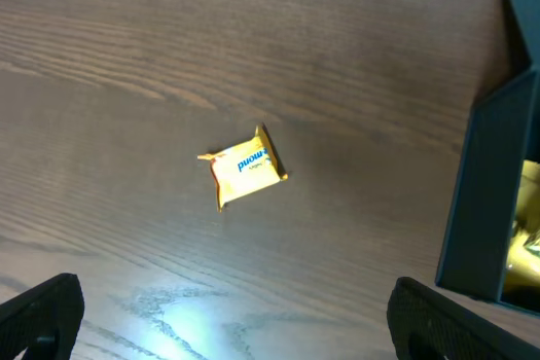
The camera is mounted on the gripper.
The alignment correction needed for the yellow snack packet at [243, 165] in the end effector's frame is 1.0 centimetres right and 6.0 centimetres down.
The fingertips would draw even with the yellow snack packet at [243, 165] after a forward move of 22.1 centimetres.
